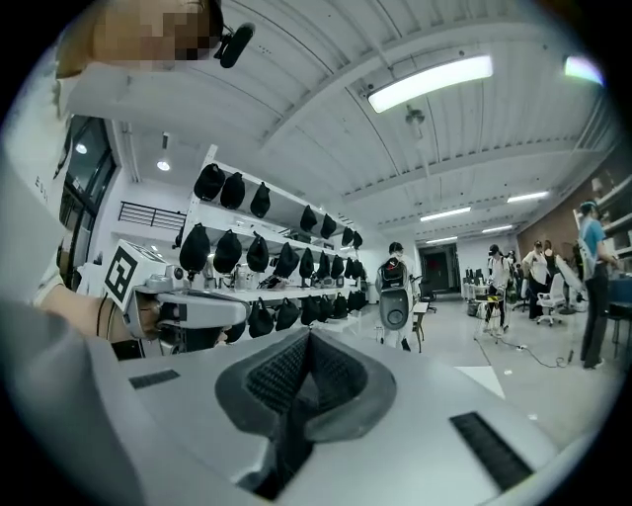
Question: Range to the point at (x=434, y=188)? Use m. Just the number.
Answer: 2.408

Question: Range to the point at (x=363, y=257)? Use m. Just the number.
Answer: 4.656

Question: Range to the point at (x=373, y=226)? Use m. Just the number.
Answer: 4.416

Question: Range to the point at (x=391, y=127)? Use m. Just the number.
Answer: 1.391

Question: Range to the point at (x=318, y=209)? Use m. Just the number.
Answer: 1.513

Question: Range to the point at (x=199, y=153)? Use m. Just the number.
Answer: 1.643

